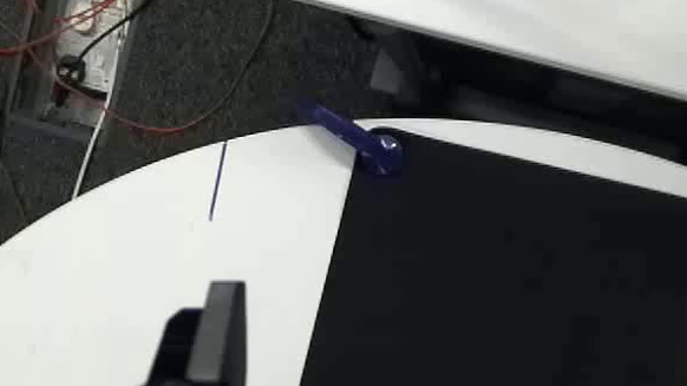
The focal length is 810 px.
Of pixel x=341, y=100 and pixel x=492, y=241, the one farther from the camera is pixel x=341, y=100.
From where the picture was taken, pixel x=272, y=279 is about 63.5cm away.
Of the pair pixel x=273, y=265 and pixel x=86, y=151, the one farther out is pixel x=86, y=151.
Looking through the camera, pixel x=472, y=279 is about 61.2cm away.
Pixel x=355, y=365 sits 62.6cm from the camera.
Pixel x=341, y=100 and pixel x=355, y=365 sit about 90.1cm from each other.
